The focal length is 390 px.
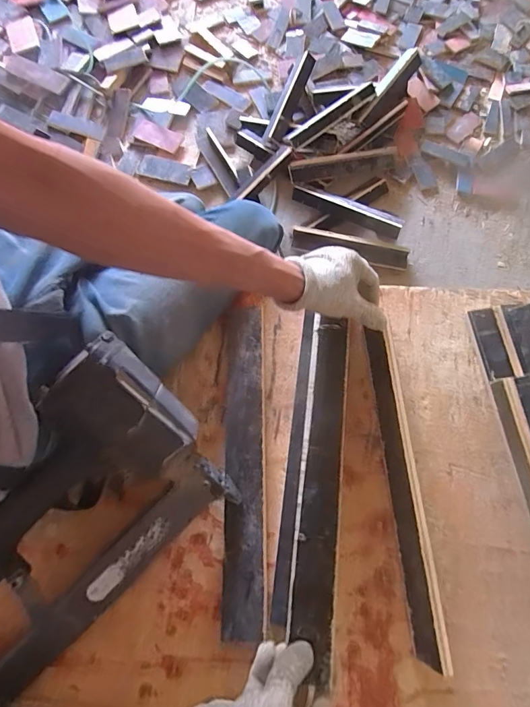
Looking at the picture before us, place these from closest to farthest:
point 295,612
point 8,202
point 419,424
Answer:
1. point 8,202
2. point 295,612
3. point 419,424

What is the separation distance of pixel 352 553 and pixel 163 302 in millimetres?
375

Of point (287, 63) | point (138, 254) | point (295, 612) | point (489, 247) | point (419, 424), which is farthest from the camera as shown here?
point (287, 63)

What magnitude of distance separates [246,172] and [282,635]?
48.91 inches

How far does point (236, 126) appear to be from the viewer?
1.423m

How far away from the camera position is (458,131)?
1.275 meters

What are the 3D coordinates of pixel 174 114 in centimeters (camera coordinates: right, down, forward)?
(-36.9, -97.7, 151.3)

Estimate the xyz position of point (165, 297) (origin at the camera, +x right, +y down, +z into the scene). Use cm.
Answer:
(-12.3, -7.7, 52.2)

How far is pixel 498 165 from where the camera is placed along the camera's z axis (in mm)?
1227

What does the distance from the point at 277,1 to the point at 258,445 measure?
198.8 centimetres

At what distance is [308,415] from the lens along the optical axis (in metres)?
0.505

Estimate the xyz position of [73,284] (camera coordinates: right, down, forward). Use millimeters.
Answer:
(-231, -92, 519)

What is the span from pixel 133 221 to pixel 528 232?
132.9cm

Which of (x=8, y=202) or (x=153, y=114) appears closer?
(x=8, y=202)

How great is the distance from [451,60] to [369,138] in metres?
0.542

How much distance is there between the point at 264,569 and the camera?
50.9 centimetres

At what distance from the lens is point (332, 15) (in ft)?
4.820

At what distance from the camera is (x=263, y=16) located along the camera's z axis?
1.537 metres

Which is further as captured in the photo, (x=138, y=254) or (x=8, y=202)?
(x=138, y=254)

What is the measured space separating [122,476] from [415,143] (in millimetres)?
1409

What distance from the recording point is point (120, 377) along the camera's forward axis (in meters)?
0.440

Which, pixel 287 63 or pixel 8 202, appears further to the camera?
pixel 287 63

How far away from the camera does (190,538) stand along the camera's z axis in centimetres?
54.3
